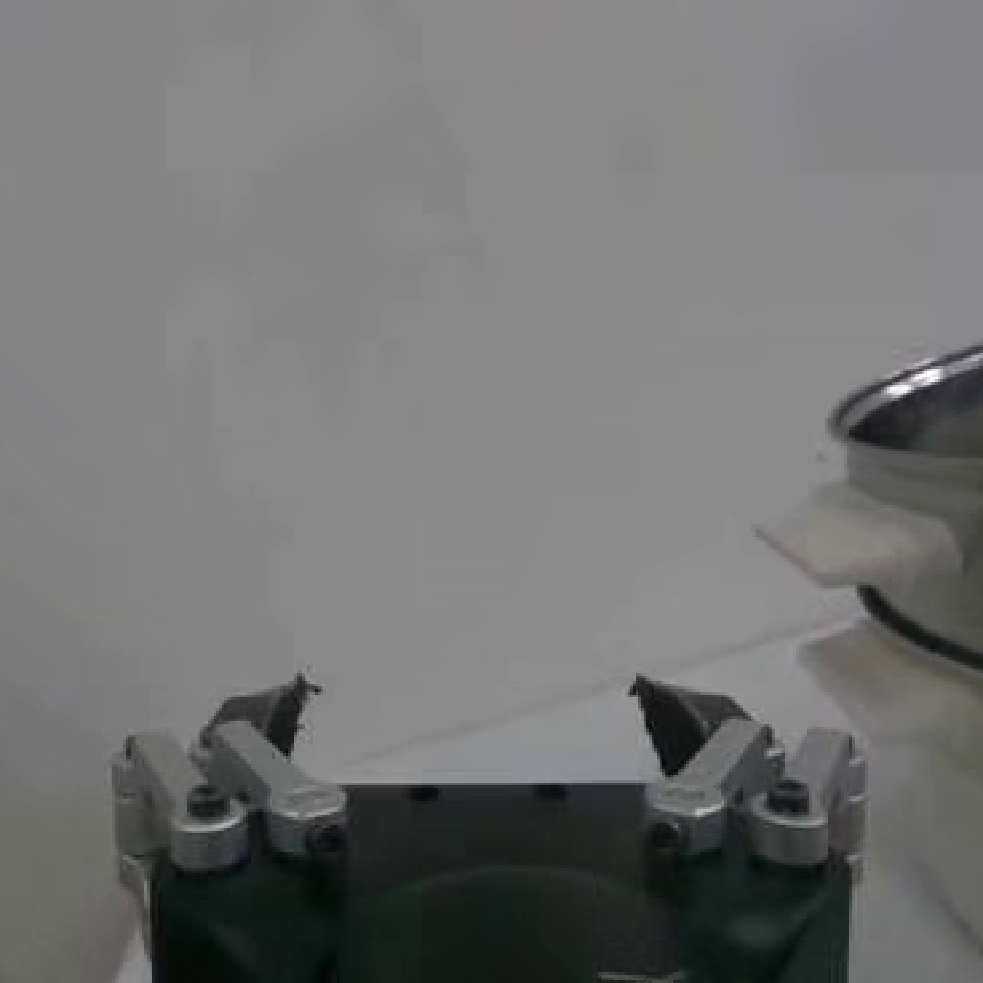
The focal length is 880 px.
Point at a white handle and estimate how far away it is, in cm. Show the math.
Location: (858, 540)
Opposite edges: (757, 532), (954, 540)
Size in the image = sqrt((954 - 757)**2 + (540 - 532)**2) = 197 px
True size ~ 6.9 cm
Depth = focal length * true size / size in the image = 880 * 6.9 / 197 = 30.8 cm
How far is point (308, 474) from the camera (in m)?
0.641
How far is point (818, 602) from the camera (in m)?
0.692
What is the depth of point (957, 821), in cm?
34.6
